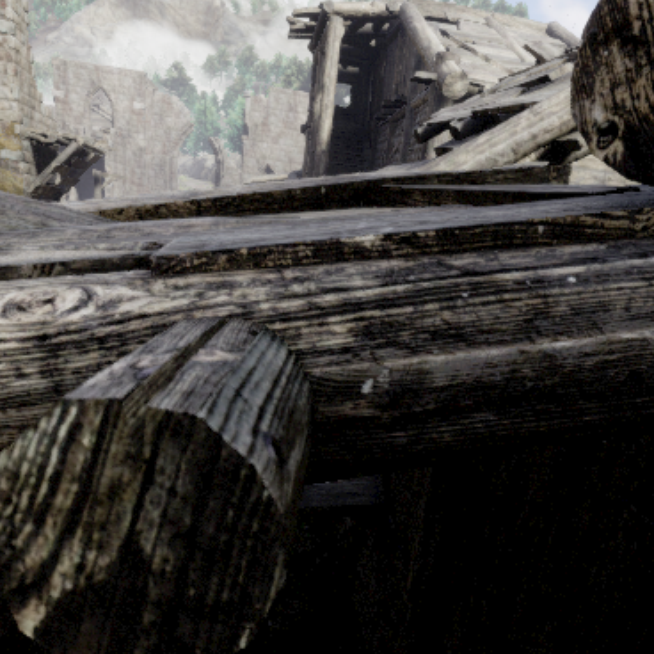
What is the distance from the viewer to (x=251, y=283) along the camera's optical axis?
1032 millimetres

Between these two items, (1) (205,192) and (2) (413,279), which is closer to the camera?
(2) (413,279)

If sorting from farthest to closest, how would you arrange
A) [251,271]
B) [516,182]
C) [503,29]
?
[503,29] > [516,182] > [251,271]

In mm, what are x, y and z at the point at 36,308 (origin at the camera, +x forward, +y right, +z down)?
(1002, -469, -25)

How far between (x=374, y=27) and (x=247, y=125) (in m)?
32.8

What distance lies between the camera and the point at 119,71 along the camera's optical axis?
45.1 meters

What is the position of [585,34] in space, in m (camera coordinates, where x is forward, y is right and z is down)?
(1.19, 0.55, -0.61)

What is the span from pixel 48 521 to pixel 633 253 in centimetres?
105

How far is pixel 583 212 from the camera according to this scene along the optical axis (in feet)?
3.74

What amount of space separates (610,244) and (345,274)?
533 millimetres

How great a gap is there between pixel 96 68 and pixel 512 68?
39.1 meters

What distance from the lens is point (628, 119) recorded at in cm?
113

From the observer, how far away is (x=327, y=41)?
697 inches

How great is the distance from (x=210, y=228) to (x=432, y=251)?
97 centimetres

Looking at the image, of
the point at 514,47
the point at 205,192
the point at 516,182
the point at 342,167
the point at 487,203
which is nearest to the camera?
the point at 487,203

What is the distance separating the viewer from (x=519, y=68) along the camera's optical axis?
45.8 feet

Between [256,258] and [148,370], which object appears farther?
[256,258]

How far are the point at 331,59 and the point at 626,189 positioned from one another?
58.0 ft

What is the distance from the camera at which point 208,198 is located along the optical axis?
254 cm

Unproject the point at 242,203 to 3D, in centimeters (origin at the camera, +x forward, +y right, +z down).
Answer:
(256, -35, -52)

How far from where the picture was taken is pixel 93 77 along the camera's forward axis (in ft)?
148

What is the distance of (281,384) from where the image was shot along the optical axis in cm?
80

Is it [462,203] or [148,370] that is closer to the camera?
[148,370]
